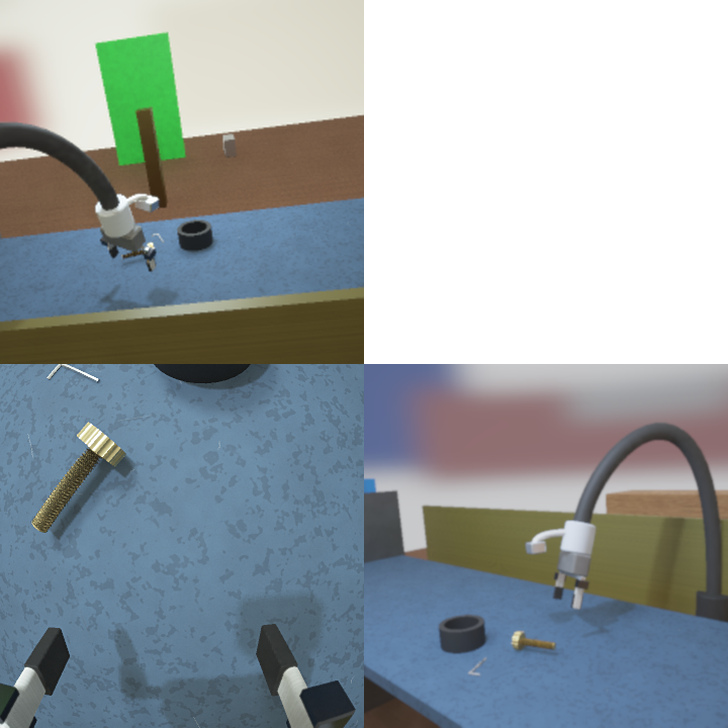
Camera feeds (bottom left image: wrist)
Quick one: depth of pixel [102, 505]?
18.9 centimeters
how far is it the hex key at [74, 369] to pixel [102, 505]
14.4 centimeters
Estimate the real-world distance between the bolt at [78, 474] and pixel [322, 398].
21.3 centimeters
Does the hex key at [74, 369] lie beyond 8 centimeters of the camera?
Yes
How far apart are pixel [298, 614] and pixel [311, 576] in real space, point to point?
3.2 centimeters
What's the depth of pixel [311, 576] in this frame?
17.6 centimeters
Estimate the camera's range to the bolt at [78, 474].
16.6 centimeters
